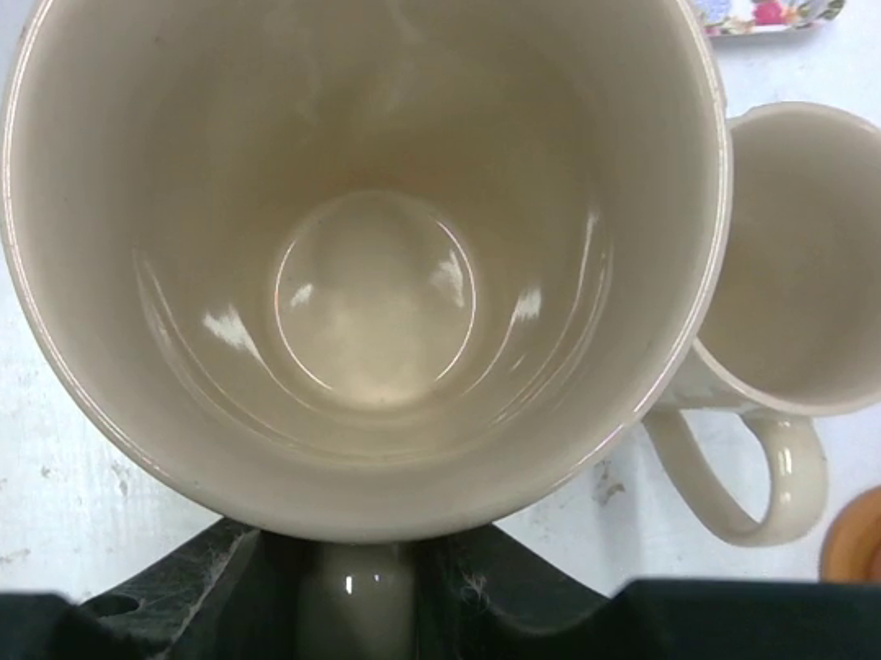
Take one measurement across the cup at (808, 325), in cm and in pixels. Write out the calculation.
Actual size ≈ 13.5 cm
Edges: (745, 544), (868, 123)
Size in the image = √((868 - 745)² + (544 - 123)²) = 439 px
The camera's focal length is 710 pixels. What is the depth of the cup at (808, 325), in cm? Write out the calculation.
Distance = focal length · actual size / size in the image = 710 · 13.5 / 439 = 21.8 cm
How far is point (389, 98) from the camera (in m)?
0.135
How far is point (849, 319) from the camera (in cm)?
21.9
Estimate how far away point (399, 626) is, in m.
0.107
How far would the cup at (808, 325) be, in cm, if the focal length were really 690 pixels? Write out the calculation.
Distance = focal length · actual size / size in the image = 690 · 13.5 / 439 = 21.2 cm
